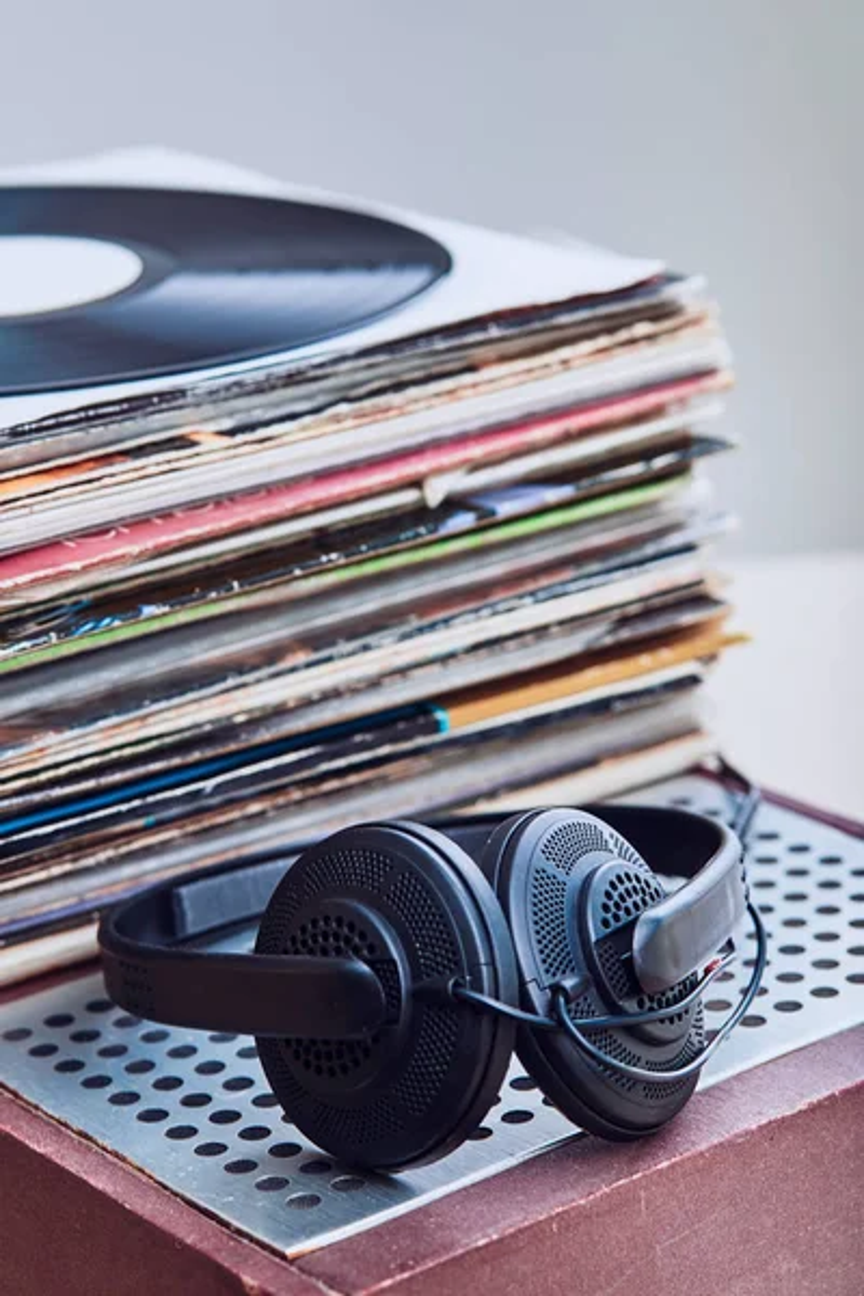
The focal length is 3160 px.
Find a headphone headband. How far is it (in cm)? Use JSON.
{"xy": [353, 988], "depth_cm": 83.4}
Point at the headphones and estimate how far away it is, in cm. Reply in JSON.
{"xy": [456, 968], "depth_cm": 82.9}
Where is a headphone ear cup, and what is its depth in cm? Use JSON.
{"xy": [420, 1031], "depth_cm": 83.7}
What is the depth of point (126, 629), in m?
0.998
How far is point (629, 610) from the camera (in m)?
1.130
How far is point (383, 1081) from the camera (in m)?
0.843
